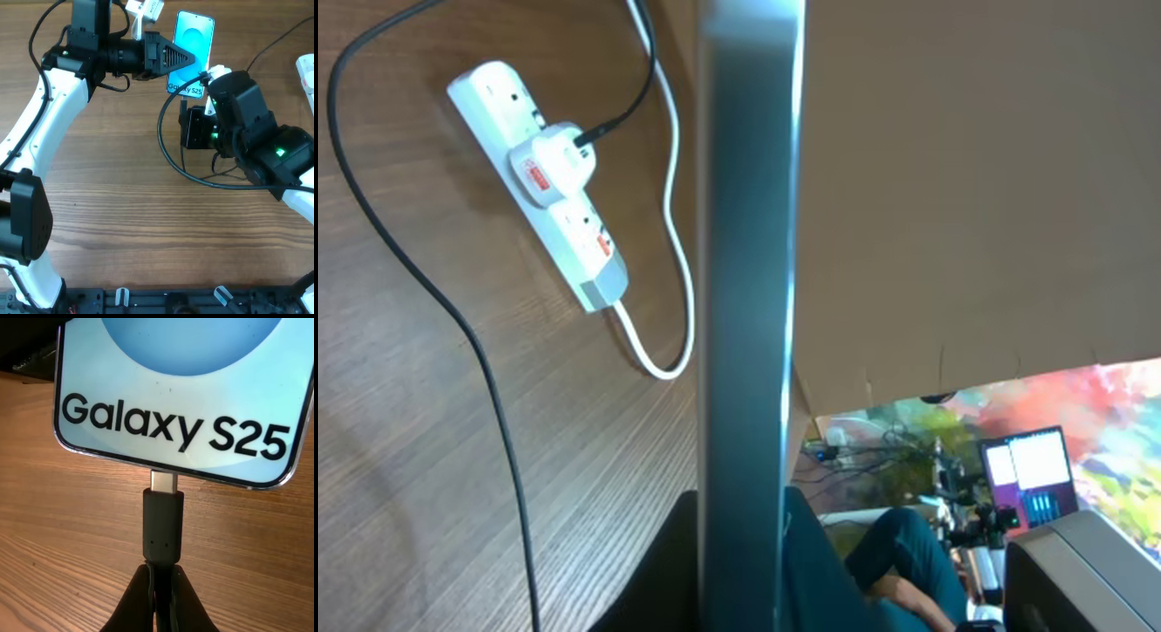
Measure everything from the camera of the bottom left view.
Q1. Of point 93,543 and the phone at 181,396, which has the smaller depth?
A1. phone at 181,396

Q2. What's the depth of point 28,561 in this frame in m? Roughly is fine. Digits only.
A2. 0.46

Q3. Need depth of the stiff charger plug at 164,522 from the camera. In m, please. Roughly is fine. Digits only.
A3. 0.09

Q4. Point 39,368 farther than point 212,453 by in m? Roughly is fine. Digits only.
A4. 0.03

